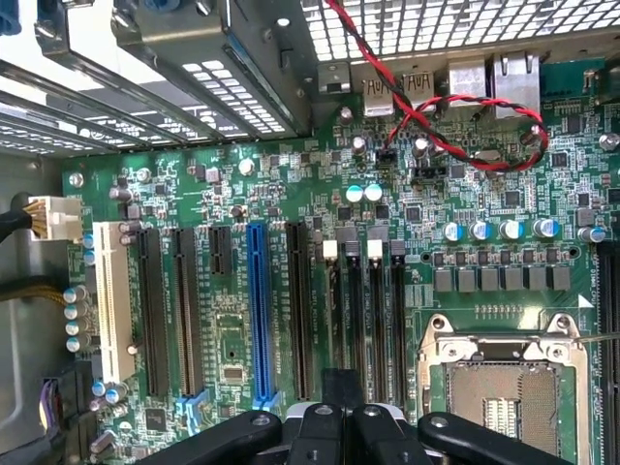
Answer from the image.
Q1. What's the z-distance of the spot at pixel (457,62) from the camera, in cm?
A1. Approximately 15.3 cm.

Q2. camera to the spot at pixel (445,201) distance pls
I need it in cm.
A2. Close to 18.5 cm.

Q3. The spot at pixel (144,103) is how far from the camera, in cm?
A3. Its depth is about 13.4 cm.

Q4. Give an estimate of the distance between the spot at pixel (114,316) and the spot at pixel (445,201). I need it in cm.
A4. Somewhere around 17.9 cm.

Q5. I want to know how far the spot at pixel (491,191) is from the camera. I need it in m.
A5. The camera is 0.181 m from the spot at pixel (491,191).

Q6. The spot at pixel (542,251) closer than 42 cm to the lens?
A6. yes

